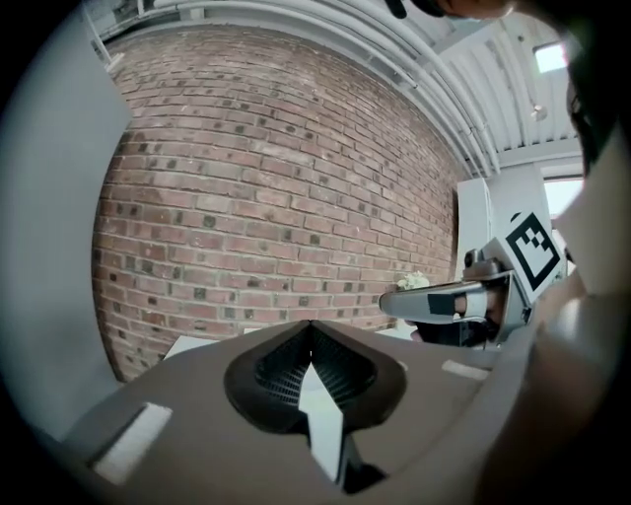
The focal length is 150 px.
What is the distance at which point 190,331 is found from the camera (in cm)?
39.5

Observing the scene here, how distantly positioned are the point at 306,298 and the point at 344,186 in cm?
48.4

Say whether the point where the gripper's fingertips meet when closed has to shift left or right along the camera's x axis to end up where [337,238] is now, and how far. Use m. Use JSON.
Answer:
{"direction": "right", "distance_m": 0.091}

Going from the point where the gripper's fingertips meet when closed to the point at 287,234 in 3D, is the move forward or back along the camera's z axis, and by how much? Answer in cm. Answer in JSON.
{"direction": "forward", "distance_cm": 40.5}

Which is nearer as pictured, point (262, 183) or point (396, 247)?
point (262, 183)

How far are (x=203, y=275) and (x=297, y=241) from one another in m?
0.339

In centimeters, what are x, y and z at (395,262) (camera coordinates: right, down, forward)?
(44.6, 6.9, 74.0)

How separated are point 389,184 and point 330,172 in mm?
363

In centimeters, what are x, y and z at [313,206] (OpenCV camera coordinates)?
(0.0, -16.4, 54.5)

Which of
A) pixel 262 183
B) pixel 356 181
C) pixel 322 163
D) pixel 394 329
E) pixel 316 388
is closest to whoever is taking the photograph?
pixel 316 388

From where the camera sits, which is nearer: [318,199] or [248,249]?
[248,249]

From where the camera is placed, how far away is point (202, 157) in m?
0.389

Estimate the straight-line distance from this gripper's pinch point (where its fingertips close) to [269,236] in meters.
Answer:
0.425

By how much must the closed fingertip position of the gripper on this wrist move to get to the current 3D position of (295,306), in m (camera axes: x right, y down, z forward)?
(-0.075, 0.159, 0.428)

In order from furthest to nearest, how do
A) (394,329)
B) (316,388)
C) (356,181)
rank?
(394,329)
(356,181)
(316,388)

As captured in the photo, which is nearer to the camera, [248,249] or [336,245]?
[248,249]

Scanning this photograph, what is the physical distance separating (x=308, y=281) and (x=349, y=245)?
0.760ft

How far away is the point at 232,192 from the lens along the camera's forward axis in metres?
0.437

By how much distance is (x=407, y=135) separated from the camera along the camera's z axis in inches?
31.02

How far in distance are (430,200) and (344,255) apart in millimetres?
855

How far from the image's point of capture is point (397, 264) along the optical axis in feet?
2.453

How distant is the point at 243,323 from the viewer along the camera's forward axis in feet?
1.532

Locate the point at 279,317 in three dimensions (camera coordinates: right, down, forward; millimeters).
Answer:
(-125, 249, 516)

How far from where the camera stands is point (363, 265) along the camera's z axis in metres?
0.652

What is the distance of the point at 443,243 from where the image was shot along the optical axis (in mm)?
981

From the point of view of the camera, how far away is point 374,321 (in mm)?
703

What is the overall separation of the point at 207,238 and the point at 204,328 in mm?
316
